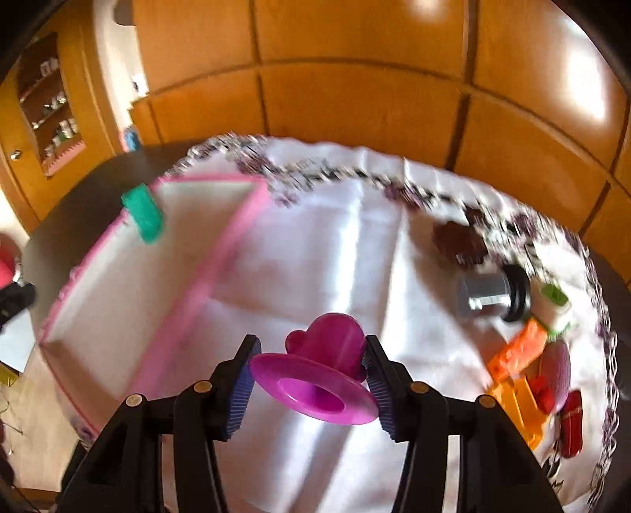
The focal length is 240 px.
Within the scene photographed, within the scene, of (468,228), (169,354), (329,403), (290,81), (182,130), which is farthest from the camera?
(182,130)

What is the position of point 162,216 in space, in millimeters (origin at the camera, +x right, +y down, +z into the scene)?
(-194, -78, 269)

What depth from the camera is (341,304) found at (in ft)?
0.649

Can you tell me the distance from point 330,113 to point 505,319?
433 mm

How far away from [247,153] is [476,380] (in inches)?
17.74

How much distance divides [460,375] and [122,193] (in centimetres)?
61.3

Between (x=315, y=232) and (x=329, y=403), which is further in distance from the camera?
(x=315, y=232)

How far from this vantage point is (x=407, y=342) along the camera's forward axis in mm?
176

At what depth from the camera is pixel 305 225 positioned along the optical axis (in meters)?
0.254

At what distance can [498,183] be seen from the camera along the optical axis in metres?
0.341

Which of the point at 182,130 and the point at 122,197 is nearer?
the point at 122,197

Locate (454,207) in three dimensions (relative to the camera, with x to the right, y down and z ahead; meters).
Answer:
(0.193, -0.091, 0.276)

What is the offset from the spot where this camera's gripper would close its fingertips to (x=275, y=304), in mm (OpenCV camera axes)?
(-30, -13, 70)

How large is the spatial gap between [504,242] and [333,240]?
228mm

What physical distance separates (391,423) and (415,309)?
0.143 metres

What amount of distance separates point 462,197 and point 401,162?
0.374 feet

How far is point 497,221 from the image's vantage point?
0.262m

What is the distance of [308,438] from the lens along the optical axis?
134mm

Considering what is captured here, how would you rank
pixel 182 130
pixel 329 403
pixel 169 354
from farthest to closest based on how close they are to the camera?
pixel 182 130 → pixel 169 354 → pixel 329 403

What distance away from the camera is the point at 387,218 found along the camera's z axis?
261 millimetres

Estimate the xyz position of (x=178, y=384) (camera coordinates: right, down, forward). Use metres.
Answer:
(-0.101, 0.084, 0.153)

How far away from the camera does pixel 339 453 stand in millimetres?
128

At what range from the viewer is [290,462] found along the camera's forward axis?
123mm

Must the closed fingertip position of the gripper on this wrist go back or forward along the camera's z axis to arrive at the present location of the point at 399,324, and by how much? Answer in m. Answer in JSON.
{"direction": "forward", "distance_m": 0.057}

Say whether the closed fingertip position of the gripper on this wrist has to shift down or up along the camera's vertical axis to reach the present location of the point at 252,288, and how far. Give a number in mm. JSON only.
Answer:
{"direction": "up", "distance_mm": 25}

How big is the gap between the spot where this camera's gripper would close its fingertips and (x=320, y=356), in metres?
0.032

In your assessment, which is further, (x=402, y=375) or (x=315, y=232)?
(x=315, y=232)
